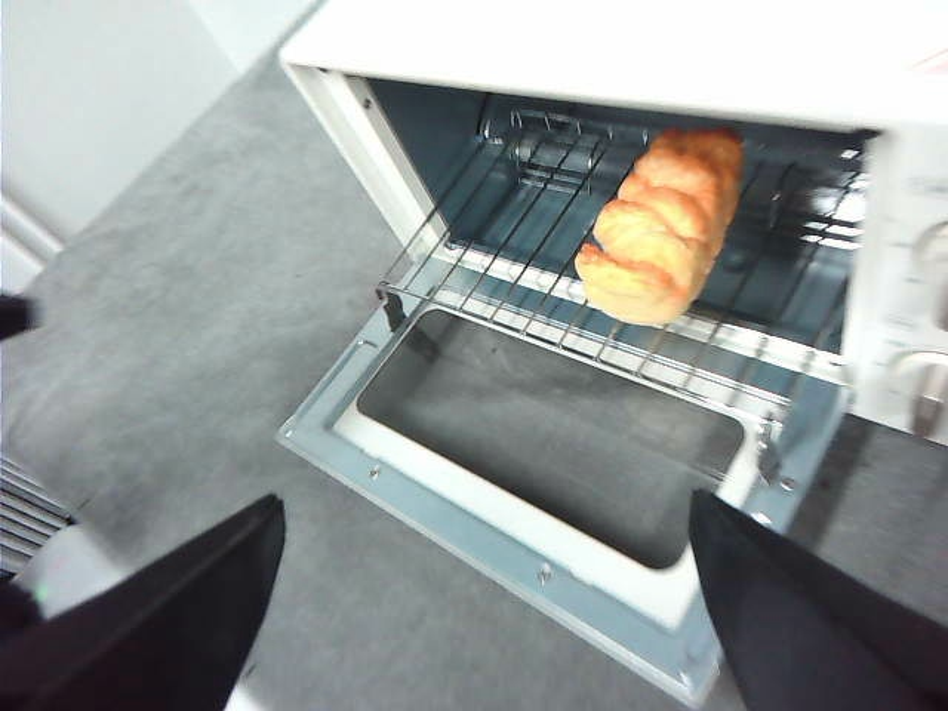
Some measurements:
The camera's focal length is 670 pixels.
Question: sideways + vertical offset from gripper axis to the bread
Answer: Approximately 8.2 centimeters right and 1.7 centimeters up.

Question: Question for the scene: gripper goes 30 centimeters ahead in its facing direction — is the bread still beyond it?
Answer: no

